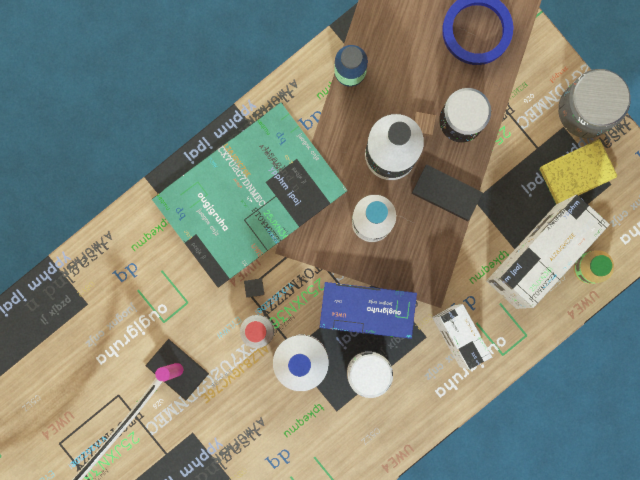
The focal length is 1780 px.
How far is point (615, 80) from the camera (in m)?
2.487
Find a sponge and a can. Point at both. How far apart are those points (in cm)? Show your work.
Sponge: pixel (578, 171), depth ≈ 258.9 cm
Can: pixel (465, 115), depth ≈ 250.7 cm
Difference in the image plane ≈ 18.7 cm
Depth difference = 258.9 − 250.7 = 8.2 cm
Distance = √(difference in the image plane² + depth difference²) = √(18.7² + 8.2²) = 20.4 cm
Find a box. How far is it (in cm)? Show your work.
Location: (368, 310)
Opposite edges: (322, 304), (413, 315)
Span in the image = √((413 − 322)² + (315 − 304)²) = 92 px
Real span ≈ 13.2 cm
Depth = focal length × real span / span in the image = 1780 × 13.2 / 92 = 255.4 cm
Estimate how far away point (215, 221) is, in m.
2.605
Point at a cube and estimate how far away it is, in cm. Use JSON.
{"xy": [425, 123], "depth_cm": 260.0}
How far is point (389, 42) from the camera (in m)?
2.635
